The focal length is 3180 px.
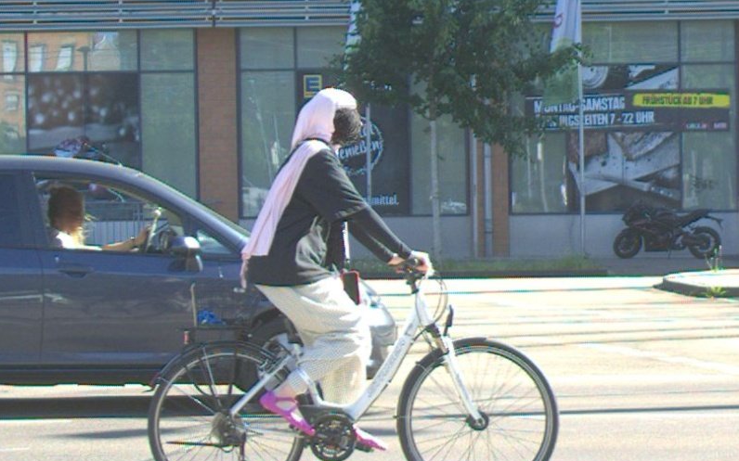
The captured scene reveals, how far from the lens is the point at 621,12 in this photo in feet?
205

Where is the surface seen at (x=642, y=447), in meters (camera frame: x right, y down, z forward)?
(1.42, 1.12, 16.52)

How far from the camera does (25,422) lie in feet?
59.1

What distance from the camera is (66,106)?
2494 inches

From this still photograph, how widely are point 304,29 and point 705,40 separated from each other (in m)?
7.94

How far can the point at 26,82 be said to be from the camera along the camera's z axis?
2499 inches

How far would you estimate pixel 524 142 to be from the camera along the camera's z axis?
63.0 meters

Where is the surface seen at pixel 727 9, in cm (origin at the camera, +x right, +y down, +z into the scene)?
(700, -429, 6225)

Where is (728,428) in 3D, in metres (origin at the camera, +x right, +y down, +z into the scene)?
(1.98, 1.09, 17.57)

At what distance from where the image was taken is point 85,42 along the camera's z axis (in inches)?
2494

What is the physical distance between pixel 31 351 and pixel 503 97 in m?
36.6

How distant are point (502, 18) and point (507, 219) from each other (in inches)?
403

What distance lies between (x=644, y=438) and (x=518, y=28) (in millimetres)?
36484

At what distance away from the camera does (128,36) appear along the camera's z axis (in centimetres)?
6339

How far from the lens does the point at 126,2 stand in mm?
62620

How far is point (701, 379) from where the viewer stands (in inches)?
844

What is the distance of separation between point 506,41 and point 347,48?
9917mm
